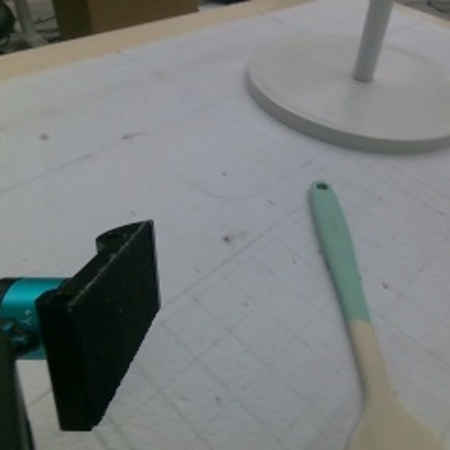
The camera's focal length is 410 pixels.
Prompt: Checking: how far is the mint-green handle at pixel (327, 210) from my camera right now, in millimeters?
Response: Around 245 mm

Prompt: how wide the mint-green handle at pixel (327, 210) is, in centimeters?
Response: Around 1.8 cm

